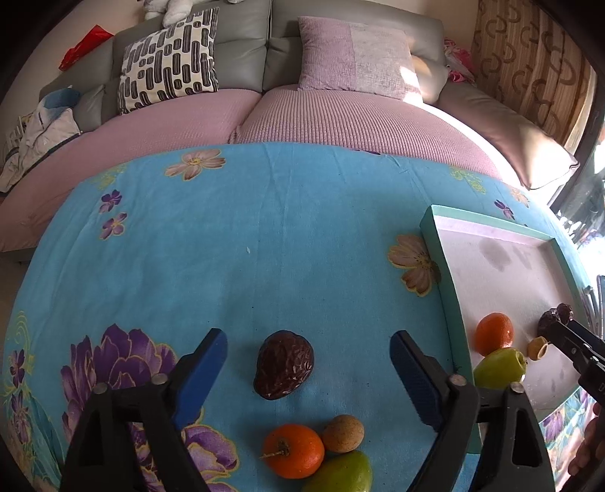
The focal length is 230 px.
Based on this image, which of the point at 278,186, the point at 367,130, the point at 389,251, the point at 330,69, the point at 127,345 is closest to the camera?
the point at 127,345

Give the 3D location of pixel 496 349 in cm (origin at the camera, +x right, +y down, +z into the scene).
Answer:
(15.0, 6.5, 12.9)

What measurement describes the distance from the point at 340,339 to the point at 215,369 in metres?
0.10

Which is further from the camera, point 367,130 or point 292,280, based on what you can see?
point 367,130

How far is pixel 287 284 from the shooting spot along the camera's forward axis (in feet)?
0.61

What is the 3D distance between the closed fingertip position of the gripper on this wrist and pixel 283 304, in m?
0.05

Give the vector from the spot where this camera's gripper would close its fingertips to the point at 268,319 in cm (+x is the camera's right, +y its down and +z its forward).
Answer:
(-2.8, 0.4, 3.7)

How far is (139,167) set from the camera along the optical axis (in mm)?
269

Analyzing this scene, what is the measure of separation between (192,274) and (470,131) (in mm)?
776

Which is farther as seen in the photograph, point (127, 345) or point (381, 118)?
point (381, 118)

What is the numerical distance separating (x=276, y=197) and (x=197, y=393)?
21.1 cm

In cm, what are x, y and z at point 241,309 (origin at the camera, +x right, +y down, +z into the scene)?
(-4.9, 3.2, 17.0)

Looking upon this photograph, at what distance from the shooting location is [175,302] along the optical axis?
16.7cm

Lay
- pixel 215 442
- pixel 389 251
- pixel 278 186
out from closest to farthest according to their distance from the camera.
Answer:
pixel 215 442 < pixel 389 251 < pixel 278 186

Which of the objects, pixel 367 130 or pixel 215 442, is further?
pixel 367 130

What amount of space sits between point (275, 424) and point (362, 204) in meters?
0.23

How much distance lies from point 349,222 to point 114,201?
12.22 inches

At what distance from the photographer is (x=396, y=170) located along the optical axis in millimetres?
295

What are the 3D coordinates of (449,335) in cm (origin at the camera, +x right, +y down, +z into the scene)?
(12.1, 5.8, 16.5)

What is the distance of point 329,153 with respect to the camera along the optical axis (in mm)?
303

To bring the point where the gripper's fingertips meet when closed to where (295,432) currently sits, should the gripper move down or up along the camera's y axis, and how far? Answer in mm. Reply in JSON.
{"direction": "down", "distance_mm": 58}

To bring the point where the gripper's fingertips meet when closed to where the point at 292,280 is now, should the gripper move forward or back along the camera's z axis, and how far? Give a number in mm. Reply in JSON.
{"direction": "forward", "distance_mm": 57}

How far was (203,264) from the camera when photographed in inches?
7.45

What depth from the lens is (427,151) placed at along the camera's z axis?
14.51 inches

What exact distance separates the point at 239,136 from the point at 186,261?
1.057ft

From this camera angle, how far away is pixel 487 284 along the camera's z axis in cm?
19.2

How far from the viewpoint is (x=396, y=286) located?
191 millimetres
